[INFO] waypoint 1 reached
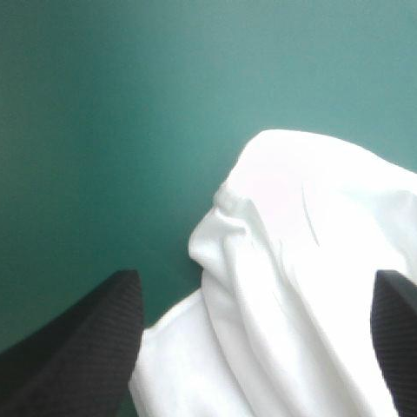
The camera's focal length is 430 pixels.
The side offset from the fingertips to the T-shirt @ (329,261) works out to 35 millimetres right.
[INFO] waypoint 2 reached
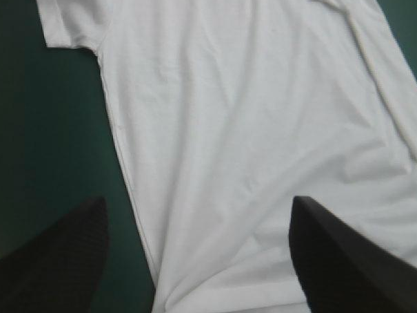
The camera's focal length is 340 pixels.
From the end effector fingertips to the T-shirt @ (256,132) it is 297 millimetres.
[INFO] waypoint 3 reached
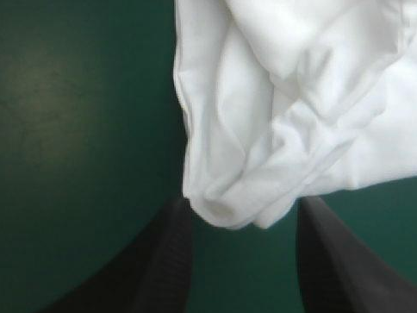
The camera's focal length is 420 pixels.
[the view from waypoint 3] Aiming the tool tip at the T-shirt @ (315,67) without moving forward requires 27 millimetres right and 32 millimetres up.
